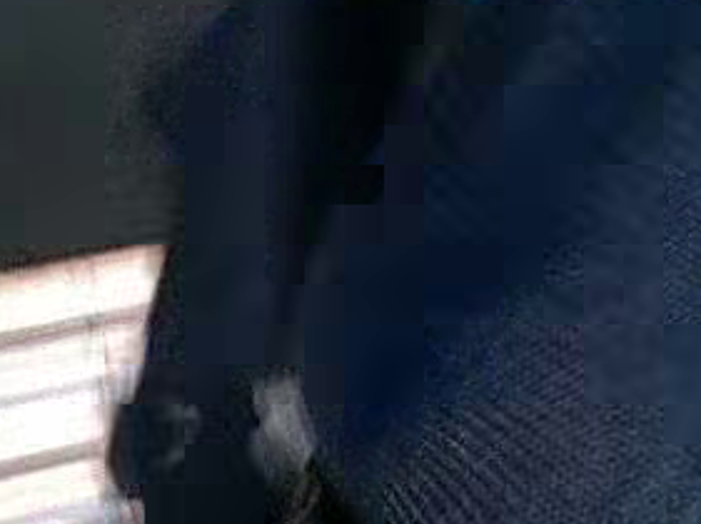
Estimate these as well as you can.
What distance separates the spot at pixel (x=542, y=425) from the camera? roughly 0.064 metres
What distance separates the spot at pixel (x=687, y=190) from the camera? roughly 0.065 metres
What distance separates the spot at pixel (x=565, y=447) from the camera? roughly 0.064 metres
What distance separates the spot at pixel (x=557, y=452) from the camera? roughly 0.064 metres
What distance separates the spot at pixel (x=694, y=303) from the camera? roughly 0.065 metres
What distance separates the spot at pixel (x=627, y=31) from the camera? roughly 0.066 metres
